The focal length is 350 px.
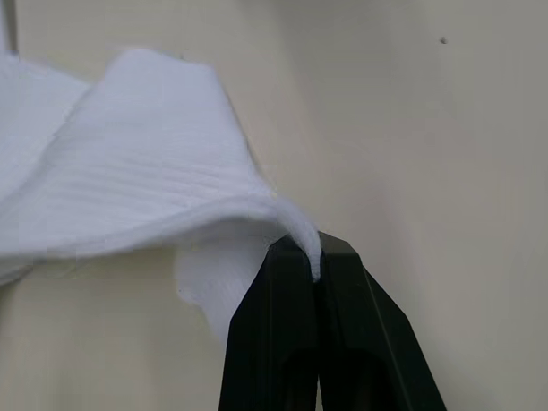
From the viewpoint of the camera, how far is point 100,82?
13.2 centimetres

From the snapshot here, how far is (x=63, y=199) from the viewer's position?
11.0 centimetres

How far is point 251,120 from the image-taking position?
13.8 centimetres

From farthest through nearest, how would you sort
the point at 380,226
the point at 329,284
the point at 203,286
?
the point at 380,226, the point at 203,286, the point at 329,284

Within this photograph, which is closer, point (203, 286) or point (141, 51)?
point (203, 286)

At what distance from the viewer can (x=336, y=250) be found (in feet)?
0.246

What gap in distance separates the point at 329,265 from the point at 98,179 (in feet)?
0.266

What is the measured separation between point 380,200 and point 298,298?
3.34 inches

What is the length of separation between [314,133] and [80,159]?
0.085 m

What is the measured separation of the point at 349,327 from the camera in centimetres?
6.1

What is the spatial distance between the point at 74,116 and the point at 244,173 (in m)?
0.065

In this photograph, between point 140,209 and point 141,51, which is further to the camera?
point 141,51

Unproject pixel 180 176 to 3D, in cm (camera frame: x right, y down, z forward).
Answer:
(-3.0, -0.9, 11.1)

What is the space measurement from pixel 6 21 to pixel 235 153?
0.110m

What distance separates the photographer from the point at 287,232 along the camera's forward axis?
8.6cm

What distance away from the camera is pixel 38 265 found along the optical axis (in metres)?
0.112

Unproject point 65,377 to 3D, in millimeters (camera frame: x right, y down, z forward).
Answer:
(-68, 57, 114)

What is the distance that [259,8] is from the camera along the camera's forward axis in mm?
150

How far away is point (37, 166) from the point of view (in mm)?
114

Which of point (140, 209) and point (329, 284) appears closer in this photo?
point (329, 284)

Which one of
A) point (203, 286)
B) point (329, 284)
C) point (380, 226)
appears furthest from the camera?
point (380, 226)

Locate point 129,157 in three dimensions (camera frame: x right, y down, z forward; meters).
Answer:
(-0.047, -0.016, 0.114)

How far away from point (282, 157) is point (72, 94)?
0.267 ft
